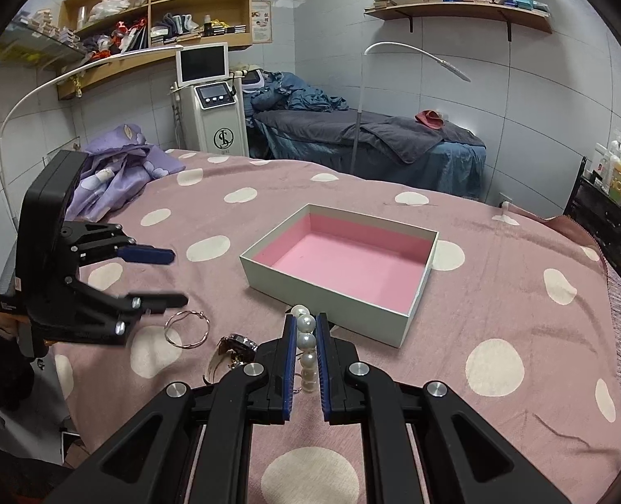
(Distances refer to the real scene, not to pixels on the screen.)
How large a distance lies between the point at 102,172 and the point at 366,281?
2.043ft

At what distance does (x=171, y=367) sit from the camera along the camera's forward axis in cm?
20.6

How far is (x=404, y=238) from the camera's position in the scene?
0.322m

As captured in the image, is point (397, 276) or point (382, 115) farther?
point (382, 115)

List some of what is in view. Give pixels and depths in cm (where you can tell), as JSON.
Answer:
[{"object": "white machine", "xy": [213, 107], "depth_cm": 124.8}, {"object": "pearl bracelet", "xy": [307, 341]}, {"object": "thin metal hoop", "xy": [185, 329]}]

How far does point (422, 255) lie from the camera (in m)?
0.316

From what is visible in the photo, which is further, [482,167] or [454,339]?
[482,167]

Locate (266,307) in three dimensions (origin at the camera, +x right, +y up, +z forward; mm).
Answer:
(-51, -64, 285)

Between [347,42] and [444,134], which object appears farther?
[347,42]

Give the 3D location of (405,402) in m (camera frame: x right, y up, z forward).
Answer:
(0.029, -0.045, 0.063)

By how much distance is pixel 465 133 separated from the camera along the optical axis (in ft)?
3.061

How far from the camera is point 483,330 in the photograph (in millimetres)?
213

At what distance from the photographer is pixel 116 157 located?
0.478m

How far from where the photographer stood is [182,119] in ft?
4.279

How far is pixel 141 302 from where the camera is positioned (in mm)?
158

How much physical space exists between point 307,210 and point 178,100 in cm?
144.9

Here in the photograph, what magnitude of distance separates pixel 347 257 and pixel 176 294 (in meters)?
0.229

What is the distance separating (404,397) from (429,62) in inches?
68.95
